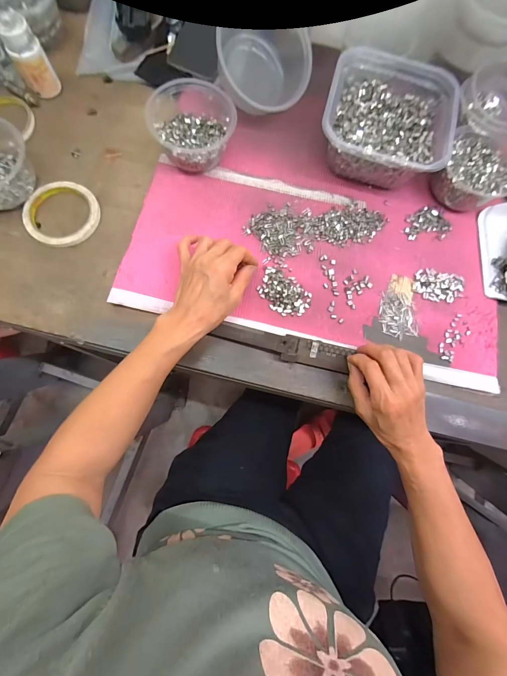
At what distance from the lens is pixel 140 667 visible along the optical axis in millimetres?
173

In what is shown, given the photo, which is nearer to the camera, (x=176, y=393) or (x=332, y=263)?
(x=332, y=263)

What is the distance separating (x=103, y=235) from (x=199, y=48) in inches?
13.24

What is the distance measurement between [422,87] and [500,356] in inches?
15.69

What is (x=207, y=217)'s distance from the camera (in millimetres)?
438

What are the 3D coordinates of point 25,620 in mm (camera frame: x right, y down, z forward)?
(-133, 165, 178)

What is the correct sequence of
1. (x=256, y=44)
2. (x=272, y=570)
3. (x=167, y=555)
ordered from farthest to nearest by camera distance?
(x=256, y=44) → (x=272, y=570) → (x=167, y=555)

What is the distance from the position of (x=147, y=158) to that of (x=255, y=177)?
166 mm

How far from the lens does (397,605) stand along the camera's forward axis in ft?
1.964

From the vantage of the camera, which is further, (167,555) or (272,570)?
(272,570)

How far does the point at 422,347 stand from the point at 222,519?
365 mm

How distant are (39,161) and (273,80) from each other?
1.217 feet

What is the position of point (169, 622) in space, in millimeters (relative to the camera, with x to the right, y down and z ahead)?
(-56, 191, 204)

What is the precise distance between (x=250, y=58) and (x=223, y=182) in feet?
0.640

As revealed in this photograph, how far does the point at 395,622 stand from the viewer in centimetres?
58.2

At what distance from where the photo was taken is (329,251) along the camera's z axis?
435mm

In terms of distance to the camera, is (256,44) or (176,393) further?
(176,393)

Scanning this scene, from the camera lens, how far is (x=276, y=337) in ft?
1.273

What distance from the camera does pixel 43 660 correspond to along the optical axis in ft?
0.536

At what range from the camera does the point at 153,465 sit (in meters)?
1.006

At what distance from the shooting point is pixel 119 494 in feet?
2.755

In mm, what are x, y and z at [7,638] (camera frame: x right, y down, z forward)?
(-135, 165, 167)

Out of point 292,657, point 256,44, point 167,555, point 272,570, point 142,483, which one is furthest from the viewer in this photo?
point 142,483
